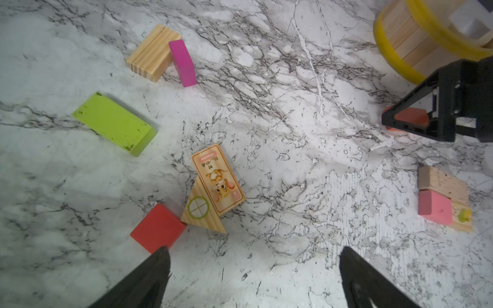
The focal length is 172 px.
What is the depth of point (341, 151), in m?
0.217
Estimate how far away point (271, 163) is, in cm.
19.3
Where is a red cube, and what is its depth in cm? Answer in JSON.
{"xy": [157, 228], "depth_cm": 14.2}
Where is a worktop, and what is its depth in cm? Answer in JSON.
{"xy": [293, 106], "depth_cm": 22.0}
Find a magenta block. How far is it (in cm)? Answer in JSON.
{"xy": [183, 62], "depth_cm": 17.1}
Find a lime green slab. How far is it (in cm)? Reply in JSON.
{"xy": [114, 124], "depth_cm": 15.6}
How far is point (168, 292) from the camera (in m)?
0.144
